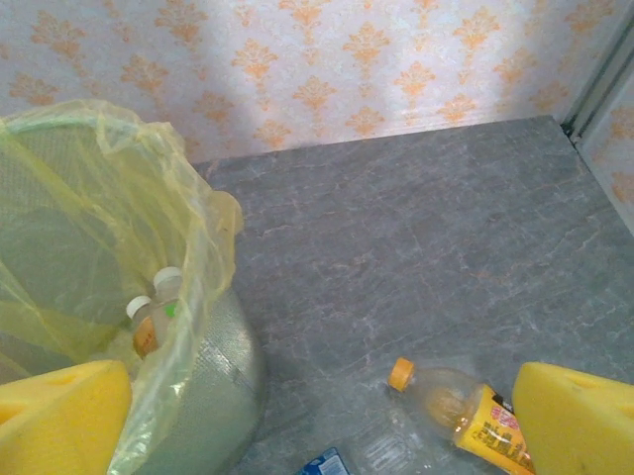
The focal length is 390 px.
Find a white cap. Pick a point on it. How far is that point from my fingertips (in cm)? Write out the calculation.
Where the fingertips would meet: at (322, 379), depth ≈ 9.3 cm
White cap: at (142, 301), depth ≈ 44.3 cm
Ahead = object depth − fingertip depth = 44.3 − 9.3 = 35.0 cm
Right of the fingertips ≈ -20.6 cm
Down from the fingertips ≈ 4.2 cm
Distance = √(ahead² + right² + down²) = √(35.0² + (-20.6)² + 4.2²) = 40.8 cm
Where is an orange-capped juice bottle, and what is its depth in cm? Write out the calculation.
Position in the image: (463, 410)
Opposite edges: (452, 440), (483, 383)
Span in pixels = √((483 − 452)² + (440 − 383)²) = 65 px
Physical span ≈ 5.9 cm
Distance from the camera = focal length × physical span ÷ span in pixels = 390 × 5.9 ÷ 65 = 35.4 cm
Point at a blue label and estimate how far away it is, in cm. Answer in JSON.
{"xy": [324, 460], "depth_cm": 34.2}
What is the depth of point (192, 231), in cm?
19.2
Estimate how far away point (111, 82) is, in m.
0.49
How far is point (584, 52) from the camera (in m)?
0.53
